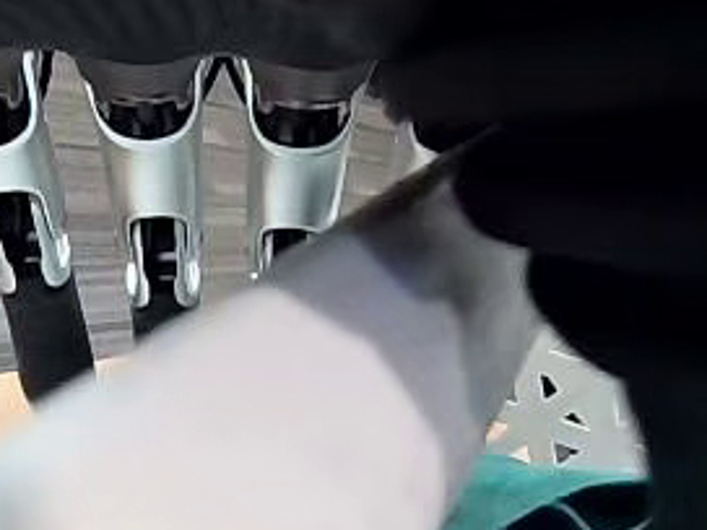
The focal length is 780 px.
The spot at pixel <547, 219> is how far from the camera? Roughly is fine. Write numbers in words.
Three inches.
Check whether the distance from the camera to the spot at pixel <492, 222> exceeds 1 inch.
Yes.
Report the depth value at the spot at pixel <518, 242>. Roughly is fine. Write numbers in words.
Three inches.
